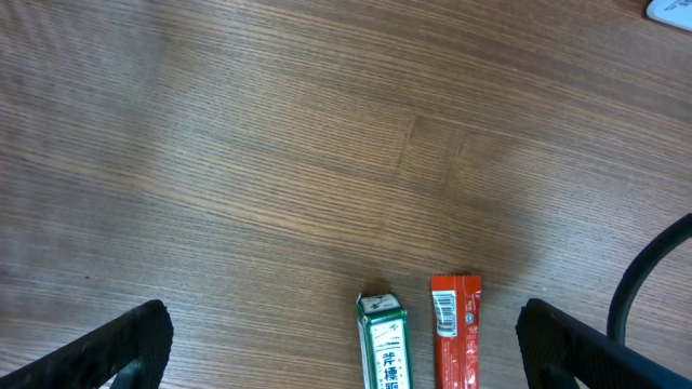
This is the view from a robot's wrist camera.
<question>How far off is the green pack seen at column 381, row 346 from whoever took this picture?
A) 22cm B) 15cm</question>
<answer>A</answer>
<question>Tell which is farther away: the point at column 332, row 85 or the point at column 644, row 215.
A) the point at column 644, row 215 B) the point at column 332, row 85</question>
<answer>A</answer>
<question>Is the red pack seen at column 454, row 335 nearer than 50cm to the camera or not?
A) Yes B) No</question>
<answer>A</answer>
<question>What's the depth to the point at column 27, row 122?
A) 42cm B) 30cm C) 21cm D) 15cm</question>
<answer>C</answer>
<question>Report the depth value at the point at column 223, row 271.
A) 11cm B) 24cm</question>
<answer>B</answer>
